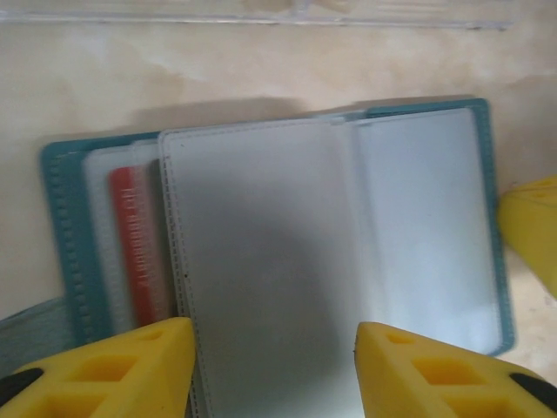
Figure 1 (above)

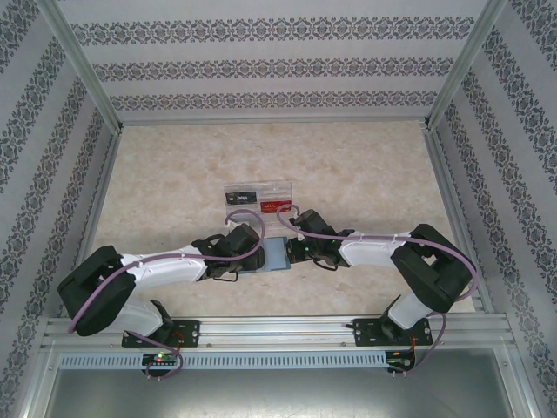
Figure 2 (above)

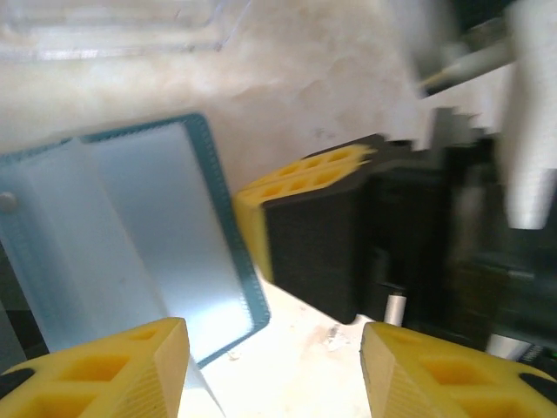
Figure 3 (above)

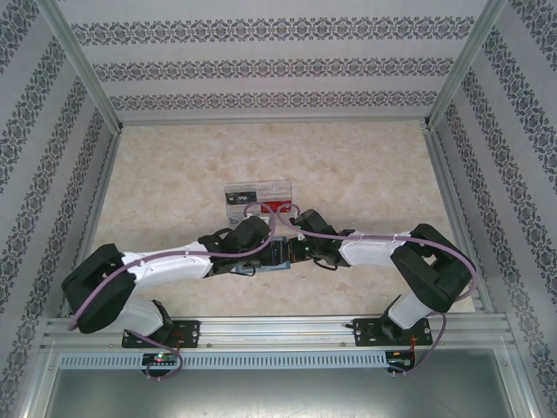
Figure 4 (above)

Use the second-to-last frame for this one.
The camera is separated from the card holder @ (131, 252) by 0.127 meters.
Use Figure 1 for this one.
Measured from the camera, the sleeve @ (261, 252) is 0.101 meters away.
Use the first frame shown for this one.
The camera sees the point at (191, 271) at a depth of 0.095 meters.
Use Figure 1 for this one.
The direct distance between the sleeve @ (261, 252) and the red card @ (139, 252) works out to 0.034 meters.
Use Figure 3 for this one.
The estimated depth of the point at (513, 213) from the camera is 0.085 meters.
